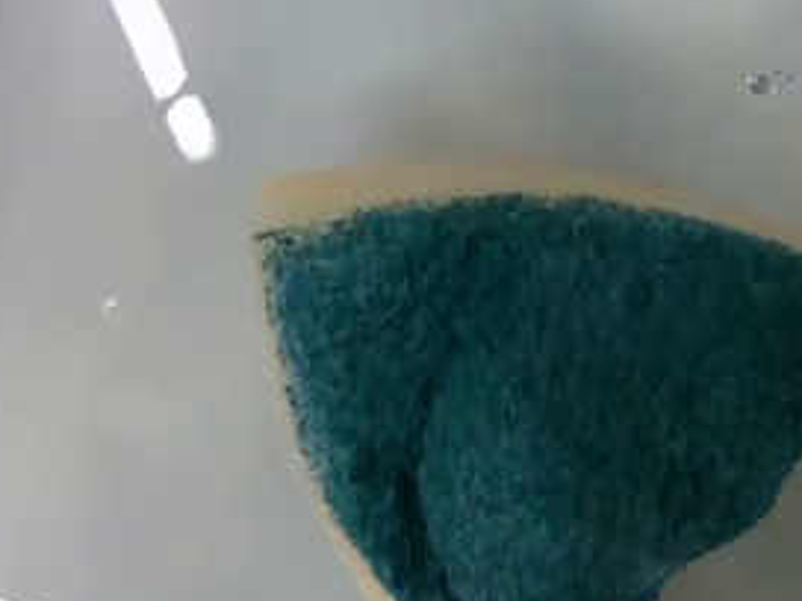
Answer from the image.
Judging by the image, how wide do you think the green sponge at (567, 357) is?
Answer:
About 1.9 inches, judging by the image.
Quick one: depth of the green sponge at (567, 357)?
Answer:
Estimated at 3.9 inches.
